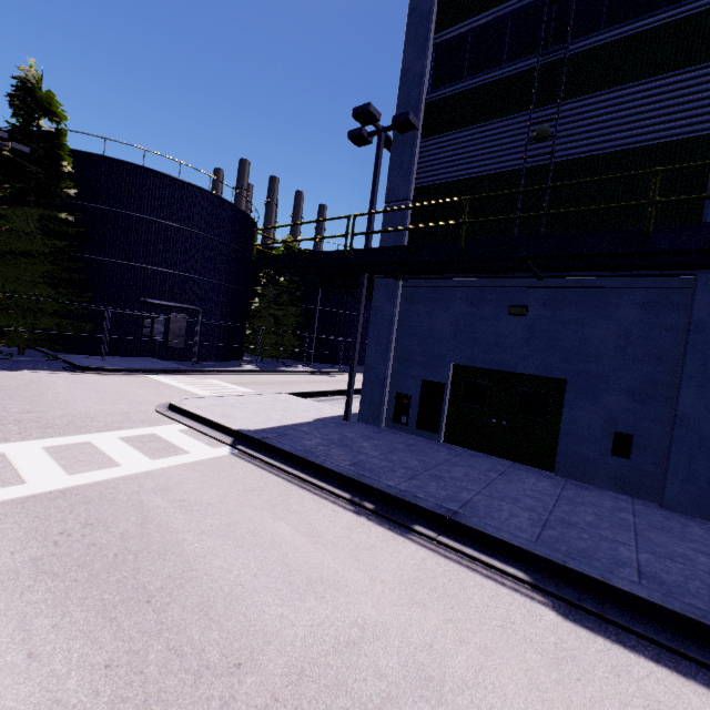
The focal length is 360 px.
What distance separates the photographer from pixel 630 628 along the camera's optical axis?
4.11 m

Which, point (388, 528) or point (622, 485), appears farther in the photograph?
point (622, 485)

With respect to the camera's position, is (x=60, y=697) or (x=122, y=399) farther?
(x=122, y=399)

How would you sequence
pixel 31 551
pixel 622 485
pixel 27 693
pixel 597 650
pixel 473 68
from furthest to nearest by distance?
1. pixel 473 68
2. pixel 622 485
3. pixel 31 551
4. pixel 597 650
5. pixel 27 693

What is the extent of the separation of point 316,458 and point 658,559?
6.02 metres

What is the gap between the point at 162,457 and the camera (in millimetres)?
7621

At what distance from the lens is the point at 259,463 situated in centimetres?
797

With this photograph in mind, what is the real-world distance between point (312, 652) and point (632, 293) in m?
9.23

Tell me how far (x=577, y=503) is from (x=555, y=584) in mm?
3045

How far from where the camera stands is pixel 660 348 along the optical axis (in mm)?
7742

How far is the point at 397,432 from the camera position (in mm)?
11336

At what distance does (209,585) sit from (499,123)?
1233cm

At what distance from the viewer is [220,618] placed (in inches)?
142

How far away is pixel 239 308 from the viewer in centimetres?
2992

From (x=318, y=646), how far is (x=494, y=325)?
850cm

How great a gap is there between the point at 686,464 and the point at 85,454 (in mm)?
12321

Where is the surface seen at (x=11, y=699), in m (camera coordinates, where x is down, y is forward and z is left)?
(2.58, 2.65, 2.57)

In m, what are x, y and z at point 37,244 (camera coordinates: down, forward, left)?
(-5.64, 18.12, 16.23)

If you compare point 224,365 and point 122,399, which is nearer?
point 122,399

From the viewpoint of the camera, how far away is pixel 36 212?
17969 mm

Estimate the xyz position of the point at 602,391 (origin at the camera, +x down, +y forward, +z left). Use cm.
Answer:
(85, 832, -581)

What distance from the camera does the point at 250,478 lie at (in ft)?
23.2

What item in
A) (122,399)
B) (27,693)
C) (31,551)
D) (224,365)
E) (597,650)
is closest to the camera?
(27,693)
